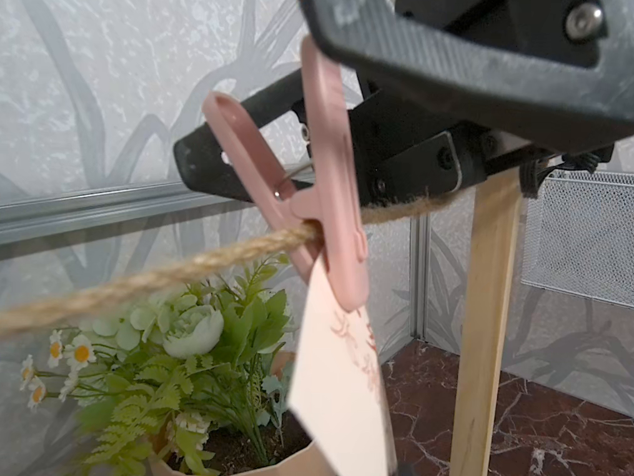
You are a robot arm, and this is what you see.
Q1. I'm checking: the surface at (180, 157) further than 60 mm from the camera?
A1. yes

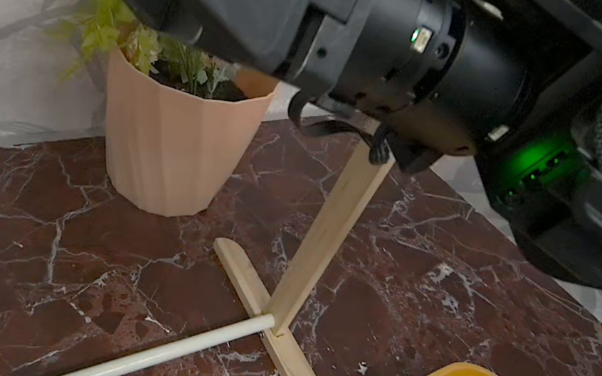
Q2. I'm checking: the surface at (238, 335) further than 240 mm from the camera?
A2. yes

